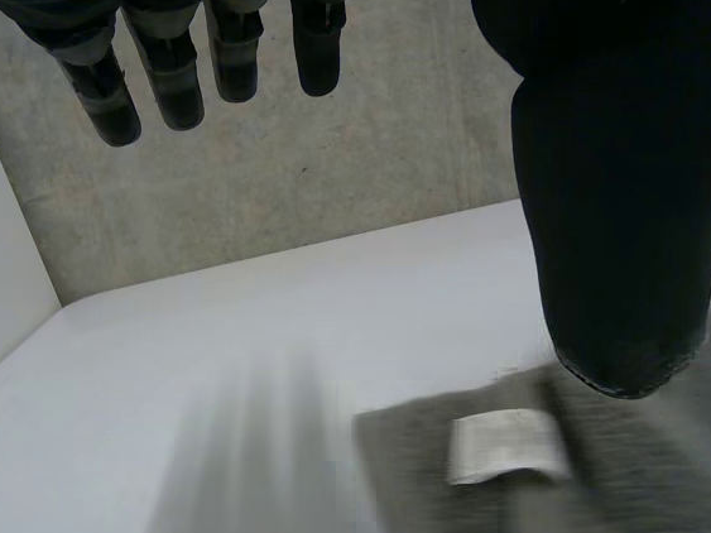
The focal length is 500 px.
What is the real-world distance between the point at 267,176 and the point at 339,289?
8.77 inches

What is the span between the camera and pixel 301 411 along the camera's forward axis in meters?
0.316

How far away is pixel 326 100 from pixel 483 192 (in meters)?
0.247

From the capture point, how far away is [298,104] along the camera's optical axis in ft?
2.058

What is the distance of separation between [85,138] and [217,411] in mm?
444

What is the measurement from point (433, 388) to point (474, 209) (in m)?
0.430

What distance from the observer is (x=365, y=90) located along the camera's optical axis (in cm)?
63.5

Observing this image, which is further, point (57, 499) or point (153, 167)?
point (153, 167)

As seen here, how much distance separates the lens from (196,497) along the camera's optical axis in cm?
25.6

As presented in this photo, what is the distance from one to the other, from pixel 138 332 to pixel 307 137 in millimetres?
319

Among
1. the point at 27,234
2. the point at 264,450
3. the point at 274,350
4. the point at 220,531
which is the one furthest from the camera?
the point at 27,234

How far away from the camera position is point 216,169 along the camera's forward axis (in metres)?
0.636

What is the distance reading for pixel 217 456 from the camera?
284 mm

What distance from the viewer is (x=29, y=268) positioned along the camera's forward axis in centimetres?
59.0

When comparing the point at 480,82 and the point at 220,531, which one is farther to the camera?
the point at 480,82

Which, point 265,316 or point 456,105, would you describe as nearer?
point 265,316

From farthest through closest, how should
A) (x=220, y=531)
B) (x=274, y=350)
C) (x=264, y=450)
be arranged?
1. (x=274, y=350)
2. (x=264, y=450)
3. (x=220, y=531)

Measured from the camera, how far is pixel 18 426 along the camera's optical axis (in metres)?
0.360

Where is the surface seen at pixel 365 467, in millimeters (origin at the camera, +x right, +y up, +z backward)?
(5, -108, -261)

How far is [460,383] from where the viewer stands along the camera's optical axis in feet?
1.049

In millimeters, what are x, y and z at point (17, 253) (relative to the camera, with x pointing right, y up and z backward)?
(-403, 16, -572)

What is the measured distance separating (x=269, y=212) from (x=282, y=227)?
26mm

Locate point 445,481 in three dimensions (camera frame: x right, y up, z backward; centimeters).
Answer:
(4.5, -10.8, -24.7)
